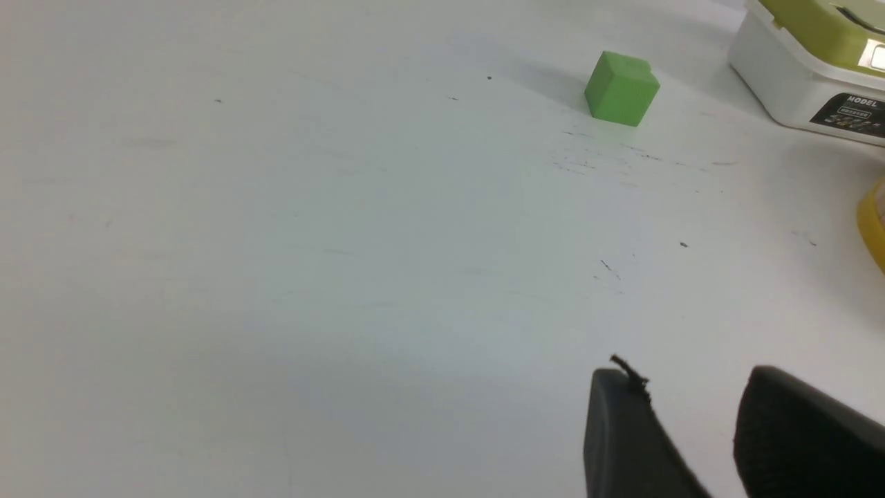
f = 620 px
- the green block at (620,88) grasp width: 44 millimetres.
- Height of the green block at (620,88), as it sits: 36 millimetres.
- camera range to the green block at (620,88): 414 millimetres.
